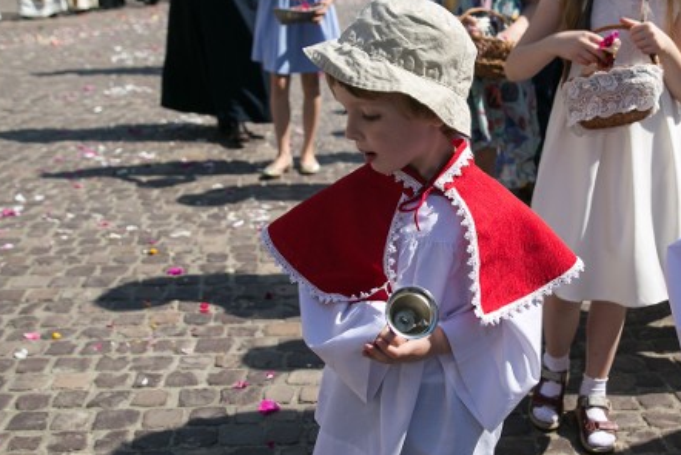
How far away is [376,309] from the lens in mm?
2131

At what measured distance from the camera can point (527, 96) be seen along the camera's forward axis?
14.0 feet

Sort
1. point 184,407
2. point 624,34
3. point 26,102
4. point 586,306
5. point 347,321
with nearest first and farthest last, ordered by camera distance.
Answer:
1. point 347,321
2. point 624,34
3. point 184,407
4. point 586,306
5. point 26,102

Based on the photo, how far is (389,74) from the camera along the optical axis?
79.4 inches

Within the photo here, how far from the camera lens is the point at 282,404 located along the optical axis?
12.7ft

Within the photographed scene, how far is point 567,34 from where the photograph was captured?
3.04m

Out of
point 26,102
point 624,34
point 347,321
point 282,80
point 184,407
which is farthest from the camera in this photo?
point 26,102

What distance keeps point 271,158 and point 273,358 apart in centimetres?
404

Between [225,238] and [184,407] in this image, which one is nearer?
[184,407]

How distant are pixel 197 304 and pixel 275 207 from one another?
5.94 ft

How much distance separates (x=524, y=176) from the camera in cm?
433

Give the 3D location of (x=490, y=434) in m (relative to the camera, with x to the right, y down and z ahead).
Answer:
(0.36, 0.50, 2.20)

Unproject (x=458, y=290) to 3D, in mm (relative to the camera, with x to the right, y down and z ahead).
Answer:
(276, 148, 2140)

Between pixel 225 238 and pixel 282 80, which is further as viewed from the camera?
pixel 282 80

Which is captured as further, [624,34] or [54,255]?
[54,255]

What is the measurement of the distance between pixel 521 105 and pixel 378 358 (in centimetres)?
254

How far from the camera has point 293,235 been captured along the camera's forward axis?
226 cm

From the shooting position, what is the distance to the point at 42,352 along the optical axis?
441cm

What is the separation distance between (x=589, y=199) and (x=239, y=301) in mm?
2251

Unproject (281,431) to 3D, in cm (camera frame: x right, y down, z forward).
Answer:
(-22, 79, 365)

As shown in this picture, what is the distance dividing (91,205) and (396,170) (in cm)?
497

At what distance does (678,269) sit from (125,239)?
4.59 metres

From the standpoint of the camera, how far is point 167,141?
883cm
